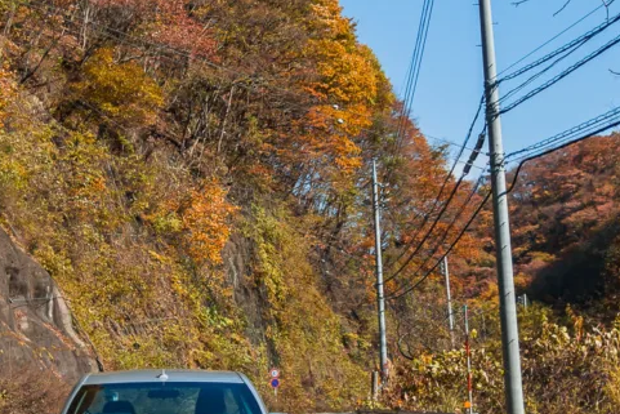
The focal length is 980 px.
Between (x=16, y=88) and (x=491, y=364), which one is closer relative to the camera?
(x=491, y=364)

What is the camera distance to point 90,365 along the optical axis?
23634mm

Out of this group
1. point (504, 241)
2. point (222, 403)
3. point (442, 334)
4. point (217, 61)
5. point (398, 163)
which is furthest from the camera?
point (398, 163)

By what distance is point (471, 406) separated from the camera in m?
19.1

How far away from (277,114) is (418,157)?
20958mm

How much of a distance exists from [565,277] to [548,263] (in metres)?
5.86

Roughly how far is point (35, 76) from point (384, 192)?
27224mm

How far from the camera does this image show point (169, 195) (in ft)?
114

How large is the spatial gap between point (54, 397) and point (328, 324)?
2876cm

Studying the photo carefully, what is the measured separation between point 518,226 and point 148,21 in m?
48.5

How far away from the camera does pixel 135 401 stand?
6.51 m

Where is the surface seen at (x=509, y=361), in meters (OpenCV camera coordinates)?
(3.37, 2.62, 16.86)

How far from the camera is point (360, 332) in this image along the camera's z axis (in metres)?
50.4

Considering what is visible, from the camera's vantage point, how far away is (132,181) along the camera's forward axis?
1320 inches

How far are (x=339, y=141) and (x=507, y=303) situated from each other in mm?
26224

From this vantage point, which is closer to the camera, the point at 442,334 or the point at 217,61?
the point at 217,61

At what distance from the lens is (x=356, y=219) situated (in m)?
51.6

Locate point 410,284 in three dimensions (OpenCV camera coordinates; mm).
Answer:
(5827, 4515, 57690)

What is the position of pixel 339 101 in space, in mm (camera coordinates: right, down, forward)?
(1241, -4509, 42025)

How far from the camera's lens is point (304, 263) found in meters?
44.0

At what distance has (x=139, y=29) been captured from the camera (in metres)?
32.8

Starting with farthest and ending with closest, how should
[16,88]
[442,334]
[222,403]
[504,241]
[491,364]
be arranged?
1. [442,334]
2. [16,88]
3. [491,364]
4. [504,241]
5. [222,403]

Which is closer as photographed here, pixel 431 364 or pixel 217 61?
pixel 431 364
